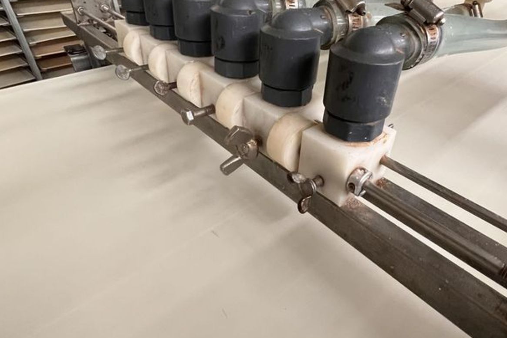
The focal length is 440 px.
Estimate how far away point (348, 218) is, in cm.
28.4
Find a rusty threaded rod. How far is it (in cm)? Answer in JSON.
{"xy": [474, 207], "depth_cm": 29.7}
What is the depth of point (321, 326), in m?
0.303
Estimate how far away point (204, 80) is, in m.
0.385
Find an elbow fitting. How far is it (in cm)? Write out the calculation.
Pixel: (362, 83)
Edges: (346, 140), (377, 25)
Span in the image = sqrt((377 - 346)^2 + (140 - 25)^2) = 119 px
Actual span: about 7.5 cm
Distance from the camera = focal length * actual span / span in the image = 440 * 7.5 / 119 = 27.7 cm
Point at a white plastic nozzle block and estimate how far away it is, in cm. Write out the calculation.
Pixel: (341, 160)
Edges: (299, 166), (391, 150)
Span in the image = sqrt((391 - 299)^2 + (166 - 150)^2) = 93 px
Actual span: about 6.3 cm
Distance from the camera = focal length * actual span / span in the image = 440 * 6.3 / 93 = 29.8 cm
